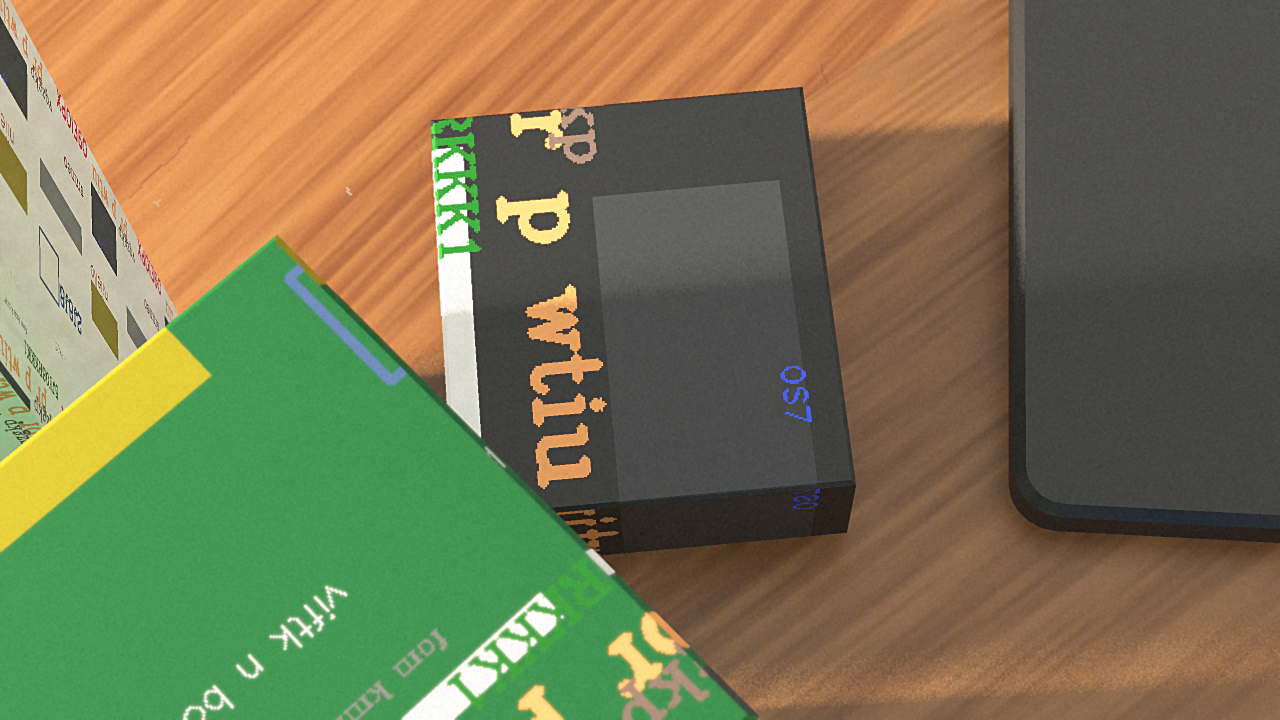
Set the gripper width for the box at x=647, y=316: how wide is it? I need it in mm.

Close to 72 millimetres.

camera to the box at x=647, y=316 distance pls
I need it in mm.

Depth: 409 millimetres.

